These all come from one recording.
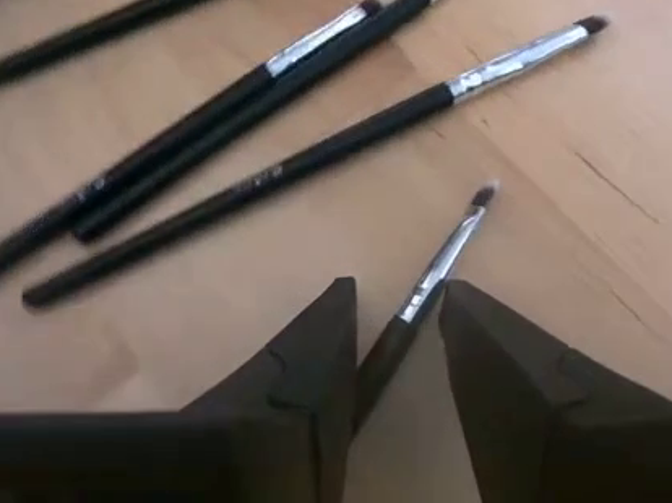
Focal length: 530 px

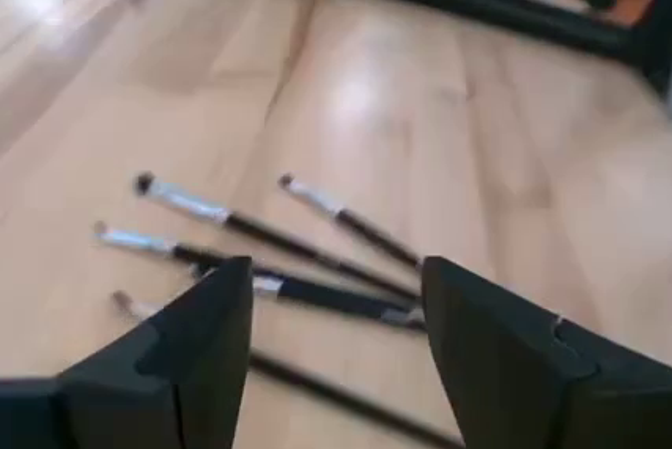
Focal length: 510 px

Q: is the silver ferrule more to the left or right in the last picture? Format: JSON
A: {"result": "left"}
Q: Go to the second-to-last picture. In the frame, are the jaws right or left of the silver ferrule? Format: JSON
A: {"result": "left"}
